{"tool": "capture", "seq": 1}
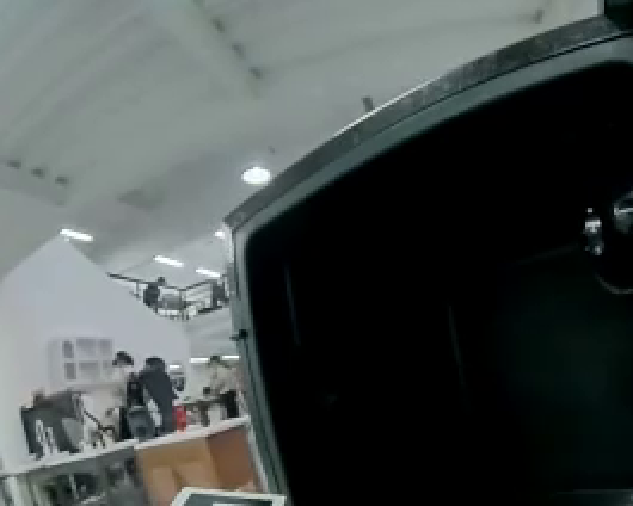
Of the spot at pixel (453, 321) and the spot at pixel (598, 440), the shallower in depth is the spot at pixel (598, 440).
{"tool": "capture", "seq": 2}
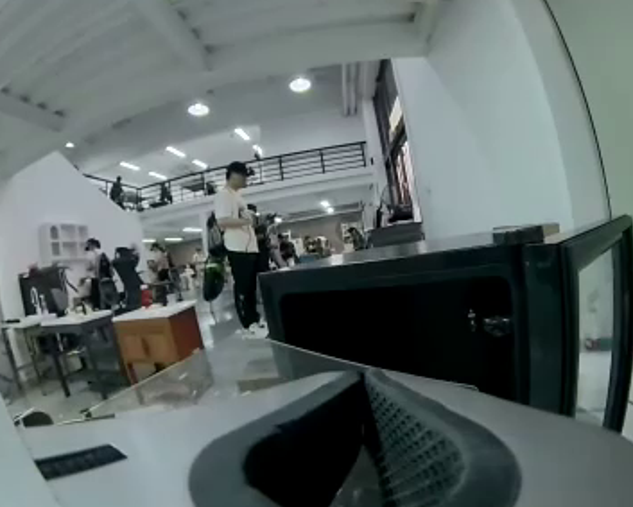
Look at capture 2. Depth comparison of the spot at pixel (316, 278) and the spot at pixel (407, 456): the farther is the spot at pixel (316, 278).
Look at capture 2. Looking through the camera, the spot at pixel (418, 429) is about 74 mm away.
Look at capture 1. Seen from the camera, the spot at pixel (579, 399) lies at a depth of 434 mm.
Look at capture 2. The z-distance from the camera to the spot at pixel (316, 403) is 83 mm.
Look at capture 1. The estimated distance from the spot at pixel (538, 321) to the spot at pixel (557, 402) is 144 mm.
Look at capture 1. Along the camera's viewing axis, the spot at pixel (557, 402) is 461 mm out.
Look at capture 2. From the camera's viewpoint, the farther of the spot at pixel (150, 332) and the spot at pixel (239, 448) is the spot at pixel (150, 332).
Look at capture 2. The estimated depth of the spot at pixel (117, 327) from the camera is 2382 mm.
